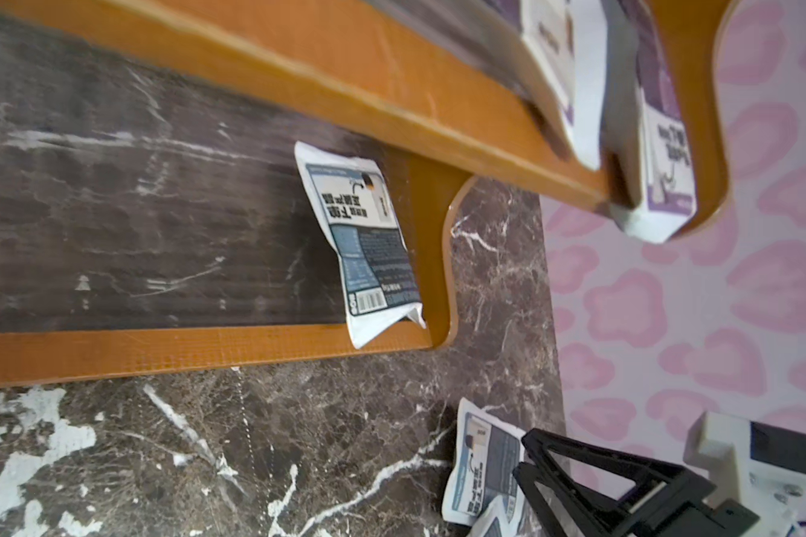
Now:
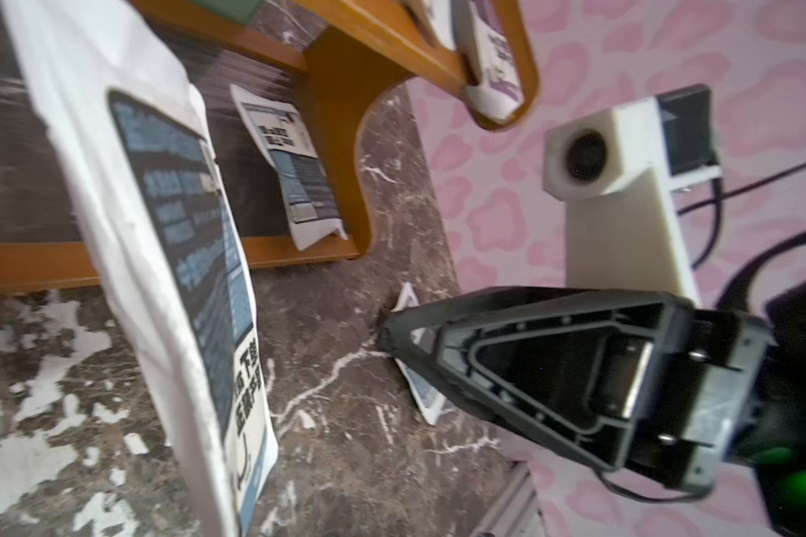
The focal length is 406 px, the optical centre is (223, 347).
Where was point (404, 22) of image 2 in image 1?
[523, 135]
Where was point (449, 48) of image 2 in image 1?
[592, 164]
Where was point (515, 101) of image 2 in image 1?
[684, 216]
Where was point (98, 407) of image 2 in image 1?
[65, 517]
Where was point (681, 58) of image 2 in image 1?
out of view
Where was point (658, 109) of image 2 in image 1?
moved
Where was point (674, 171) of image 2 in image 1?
moved
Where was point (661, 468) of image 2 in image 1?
moved
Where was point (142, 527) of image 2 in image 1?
out of view
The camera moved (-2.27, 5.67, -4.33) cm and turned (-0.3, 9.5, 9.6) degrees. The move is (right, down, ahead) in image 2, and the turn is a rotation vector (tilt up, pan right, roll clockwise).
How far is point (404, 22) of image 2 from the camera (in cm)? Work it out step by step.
In image 1: (523, 135)
Lens distortion: small, but non-square pixels can throw off triangulation
Depth: about 16.0 cm
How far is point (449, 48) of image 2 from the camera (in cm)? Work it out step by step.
In image 1: (592, 164)
Lens distortion: small, but non-square pixels can throw off triangulation
Depth: about 17.6 cm
